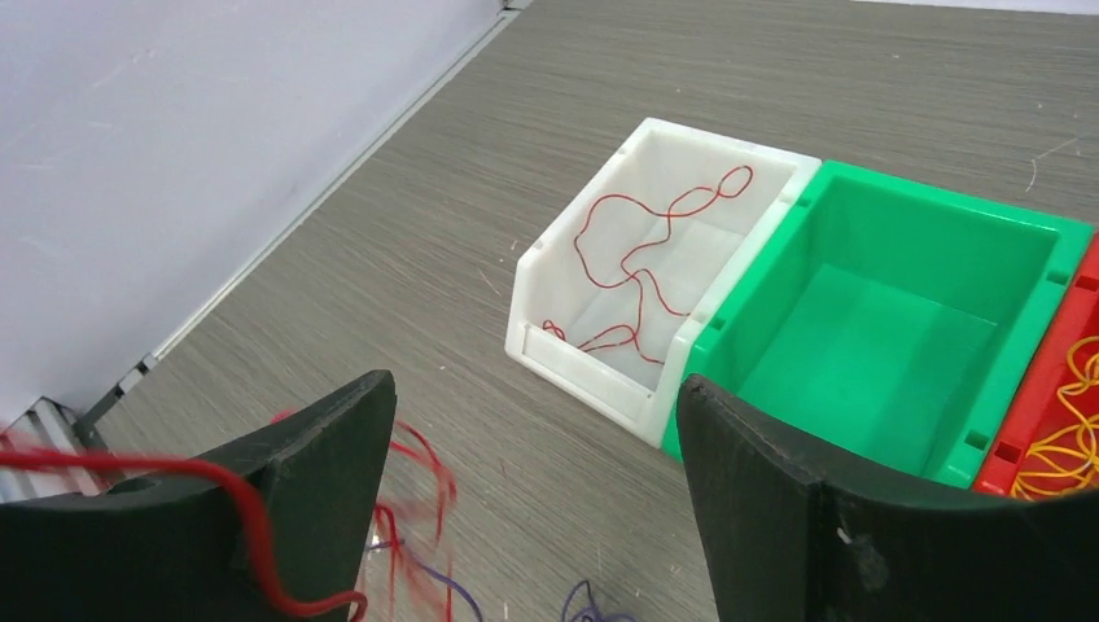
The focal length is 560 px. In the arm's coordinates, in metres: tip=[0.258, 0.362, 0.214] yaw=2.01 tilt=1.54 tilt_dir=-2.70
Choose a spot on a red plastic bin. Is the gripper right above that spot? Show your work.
Red plastic bin: pixel (1036, 417)
Where the gripper would land: (648, 570)
Error right in the image ≈ 0.165 m
Error up in the image ≈ 0.023 m
Image right, in the arm's axes = (cos(yaw), sin(yaw)) = (cos(2.01), sin(2.01)) = (-0.425, 0.905)
Image up, in the arm's axes = (-sin(yaw), cos(yaw)) = (-0.905, -0.425)
Move = error right · image right + error up · image up = 0.165 · (-0.425, 0.905) + 0.023 · (-0.905, -0.425) = (-0.091, 0.140) m
Goal = tip + move = (0.258, 0.362) + (-0.091, 0.140) = (0.167, 0.502) m
Distance to move = √((-0.091)² + 0.140²) = 0.167 m
Lined up (within 0.02 m)? 0.167 ≥ 0.02, so no
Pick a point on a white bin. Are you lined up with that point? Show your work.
White bin: pixel (673, 158)
Where the gripper would land: (648, 570)
Error right in the image ≈ 0.058 m
Error up in the image ≈ 0.237 m
Image right, in the arm's axes = (cos(yaw), sin(yaw)) = (cos(2.01), sin(2.01)) = (-0.425, 0.905)
Image up, in the arm's axes = (-sin(yaw), cos(yaw)) = (-0.905, -0.425)
Move = error right · image right + error up · image up = 0.058 · (-0.425, 0.905) + 0.237 · (-0.905, -0.425) = (-0.239, -0.048) m
Goal = tip + move = (0.258, 0.362) + (-0.239, -0.048) = (0.019, 0.314) m
Distance to move = √((-0.239)² + (-0.048)²) = 0.244 m
Lined up (within 0.02 m)? 0.244 ≥ 0.02, so no
